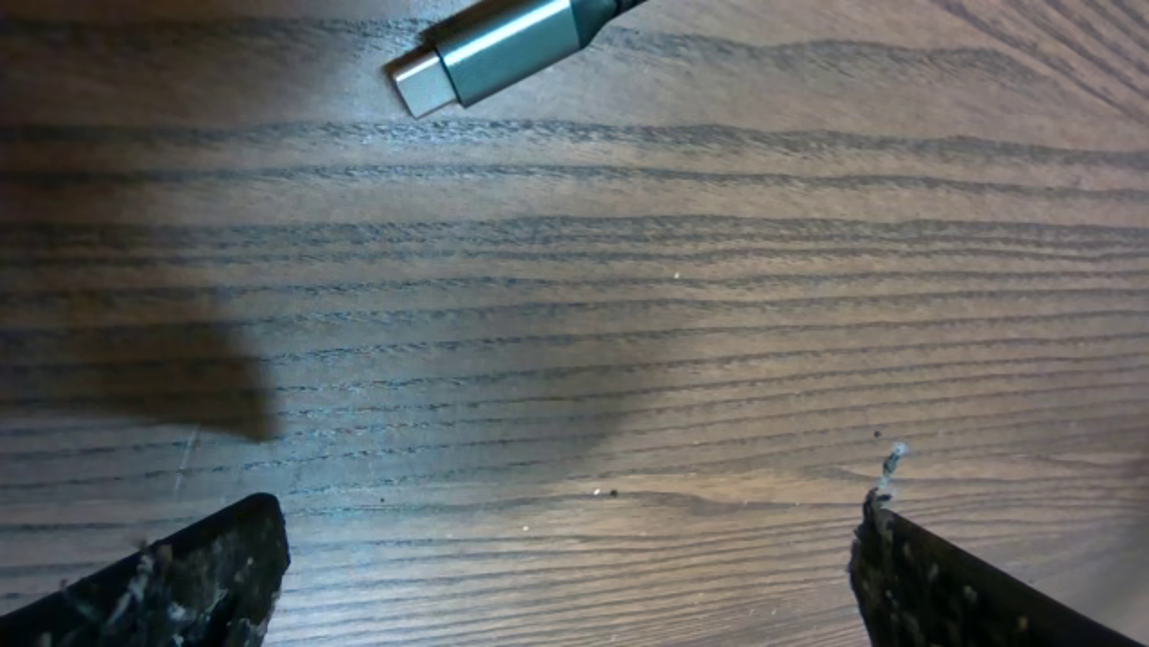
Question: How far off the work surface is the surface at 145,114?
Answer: approximately 0.0cm

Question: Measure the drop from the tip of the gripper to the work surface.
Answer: approximately 3.6cm

